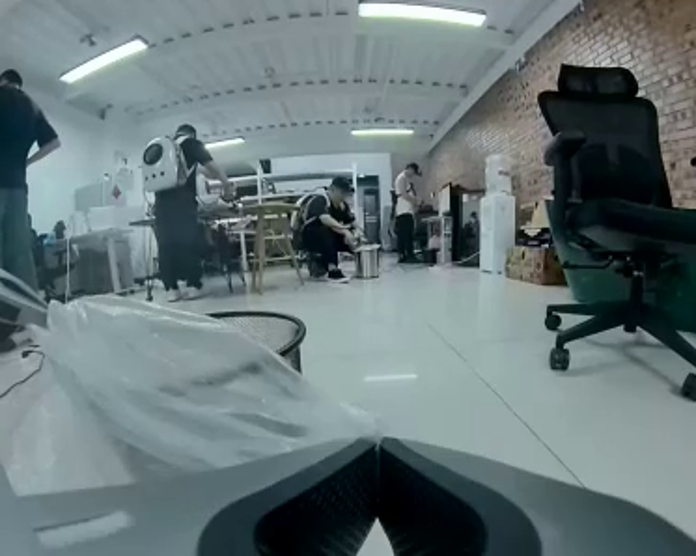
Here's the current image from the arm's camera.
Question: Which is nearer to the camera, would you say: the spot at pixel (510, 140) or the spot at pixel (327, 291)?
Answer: spot at pixel (327, 291)

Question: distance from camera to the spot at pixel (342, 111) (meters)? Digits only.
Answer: 5.00

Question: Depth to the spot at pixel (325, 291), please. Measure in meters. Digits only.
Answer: 2.14

